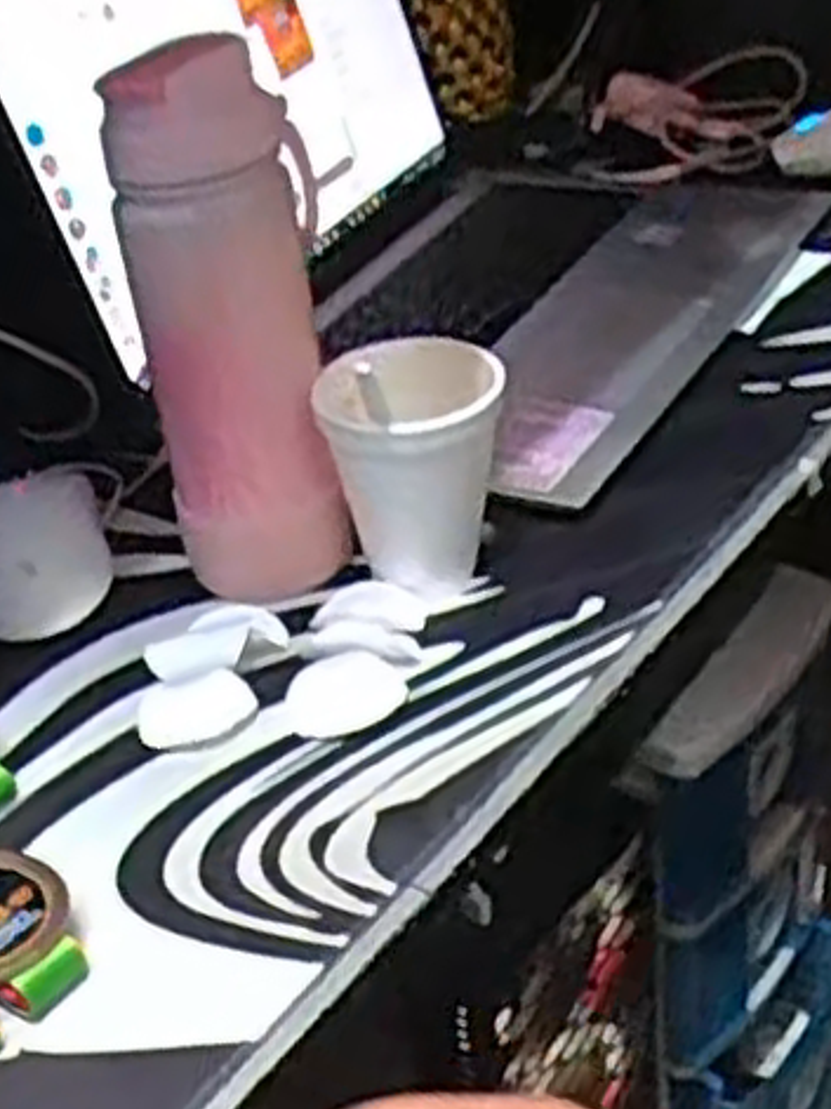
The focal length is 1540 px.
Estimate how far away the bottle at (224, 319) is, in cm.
63.9
